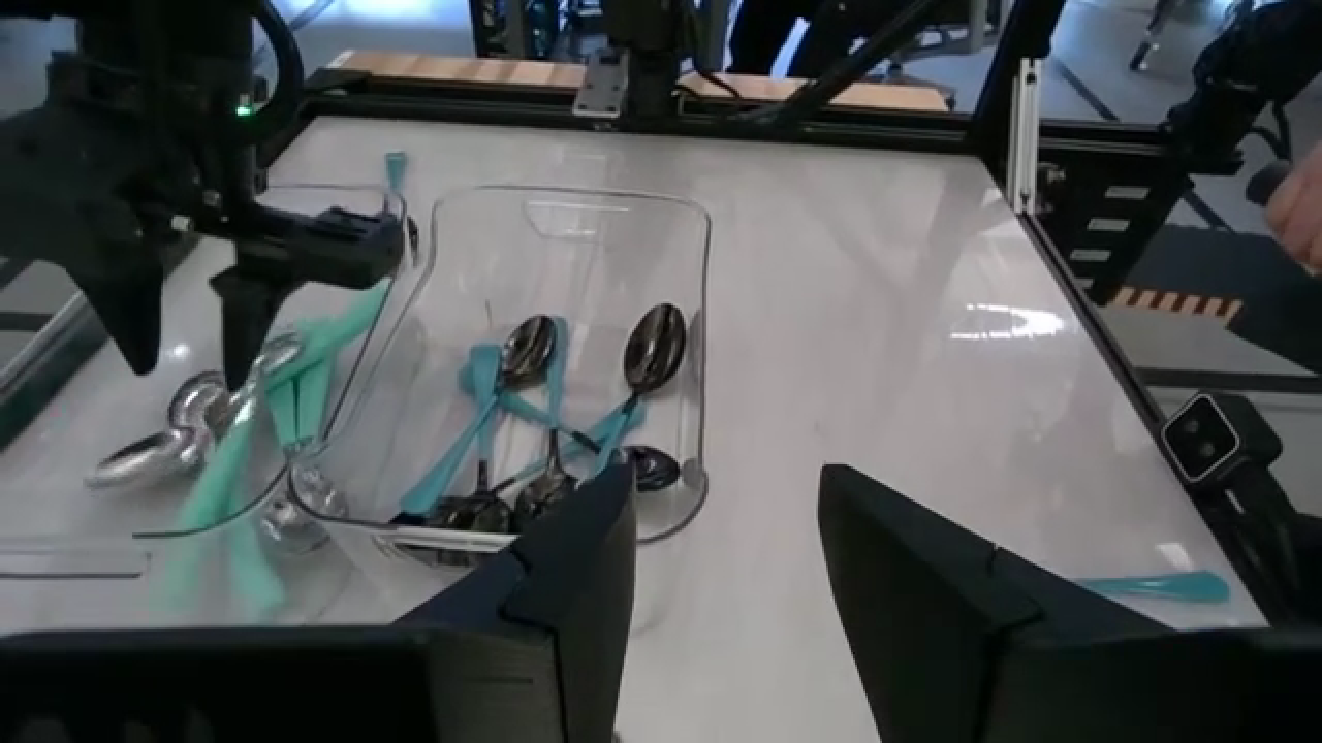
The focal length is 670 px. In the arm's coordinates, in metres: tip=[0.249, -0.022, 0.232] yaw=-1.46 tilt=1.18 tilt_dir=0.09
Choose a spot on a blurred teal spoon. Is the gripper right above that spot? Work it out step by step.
Blurred teal spoon: at (224, 486)
Spot straight below the gripper: below the picture
Offset right in the picture ≈ -0.240 m
Offset up in the picture ≈ 0.157 m
Picture right, in the arm's axes = (cos(yaw), sin(yaw)) = (cos(-1.46), sin(-1.46)) = (0.111, -0.994)
Picture up, in the arm's axes = (-sin(yaw), cos(yaw)) = (0.994, 0.111)
Move = offset right × picture right + offset up × picture up = -0.240 × (0.111, -0.994) + 0.157 × (0.994, 0.111) = (0.129, 0.256) m
Target = tip + move = (0.249, -0.022) + (0.129, 0.256) = (0.378, 0.234) m
Length of the move = √(0.129² + 0.256²) = 0.287 m
Lined up (within 0.02 m)? 0.287 ≥ 0.02, so no
